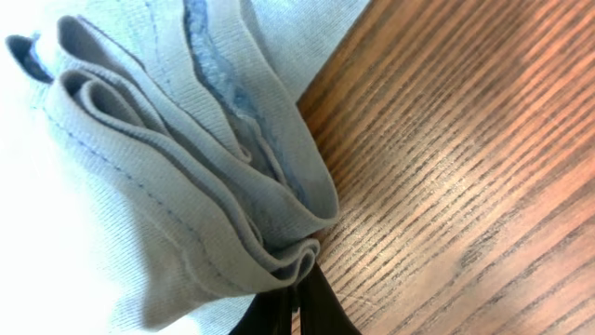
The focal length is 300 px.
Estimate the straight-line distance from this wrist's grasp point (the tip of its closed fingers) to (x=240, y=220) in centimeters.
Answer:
3.0

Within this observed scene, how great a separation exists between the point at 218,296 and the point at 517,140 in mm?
91

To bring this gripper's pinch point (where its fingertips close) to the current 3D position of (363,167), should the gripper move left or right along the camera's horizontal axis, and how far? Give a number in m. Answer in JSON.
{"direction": "right", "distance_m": 0.019}

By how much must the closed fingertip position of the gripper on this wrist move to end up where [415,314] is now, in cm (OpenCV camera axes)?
(4.1, 1.5, 0.6)

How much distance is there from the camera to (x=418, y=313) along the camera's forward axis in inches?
3.98

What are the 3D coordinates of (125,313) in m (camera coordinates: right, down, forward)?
(-0.048, 0.041, 0.084)

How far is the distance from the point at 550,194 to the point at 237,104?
3.54 inches

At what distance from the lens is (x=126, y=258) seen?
7.7cm

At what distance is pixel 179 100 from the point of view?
0.074m

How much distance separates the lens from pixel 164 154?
0.074 metres

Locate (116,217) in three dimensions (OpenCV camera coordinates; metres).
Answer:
(-0.044, 0.013, 0.073)

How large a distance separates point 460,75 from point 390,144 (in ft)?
0.077

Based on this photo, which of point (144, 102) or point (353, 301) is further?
point (353, 301)

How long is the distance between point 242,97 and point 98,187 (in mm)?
41

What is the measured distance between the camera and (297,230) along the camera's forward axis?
0.083m

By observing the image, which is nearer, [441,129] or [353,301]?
[441,129]

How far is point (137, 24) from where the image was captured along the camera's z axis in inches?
2.77

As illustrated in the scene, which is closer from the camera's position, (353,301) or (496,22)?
(496,22)

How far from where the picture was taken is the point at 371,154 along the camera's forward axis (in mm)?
82

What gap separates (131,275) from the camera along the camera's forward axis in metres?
0.078

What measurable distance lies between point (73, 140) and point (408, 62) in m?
0.082

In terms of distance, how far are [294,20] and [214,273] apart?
6.6cm

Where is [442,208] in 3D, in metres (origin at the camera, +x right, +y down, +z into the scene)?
(0.043, 0.012, 0.087)

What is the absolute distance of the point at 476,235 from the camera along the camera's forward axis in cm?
9.0
